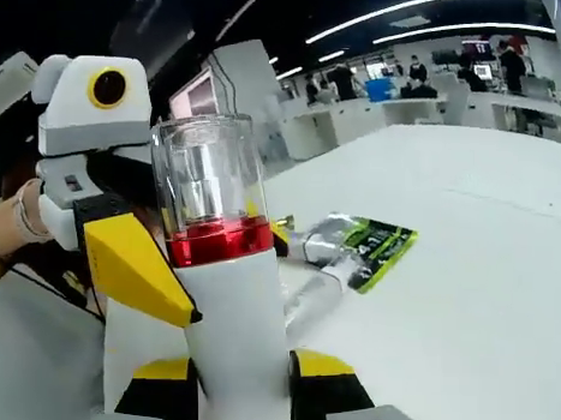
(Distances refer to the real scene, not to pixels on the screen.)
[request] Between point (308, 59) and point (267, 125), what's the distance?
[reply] 2.09 meters.
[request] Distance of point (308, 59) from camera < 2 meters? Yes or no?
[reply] No.
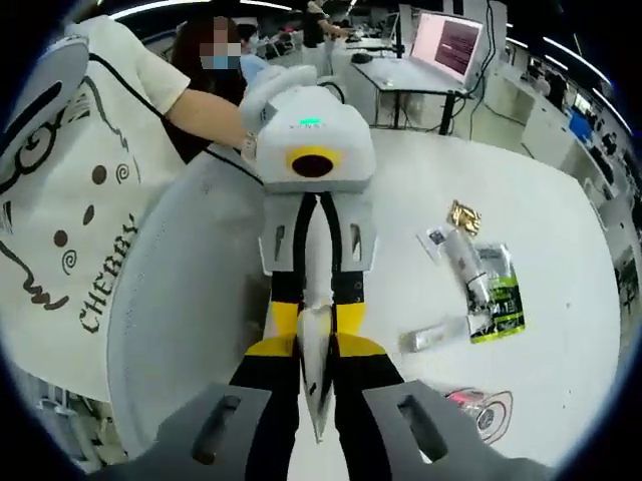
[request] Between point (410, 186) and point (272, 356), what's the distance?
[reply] 0.38 meters.
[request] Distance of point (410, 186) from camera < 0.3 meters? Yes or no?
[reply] No.
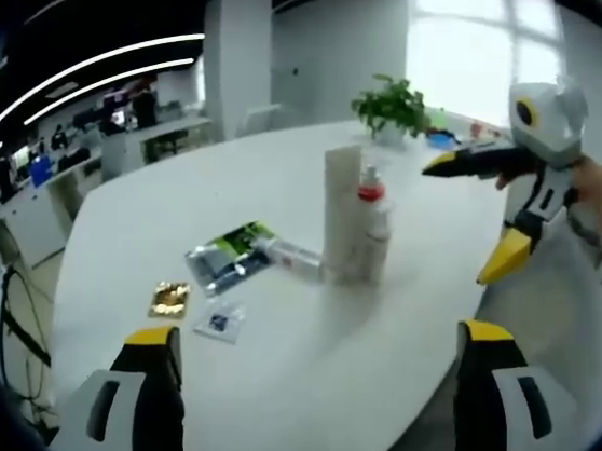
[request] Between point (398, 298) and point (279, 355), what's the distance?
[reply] 0.18 meters.
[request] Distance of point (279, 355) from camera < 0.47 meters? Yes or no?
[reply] Yes.
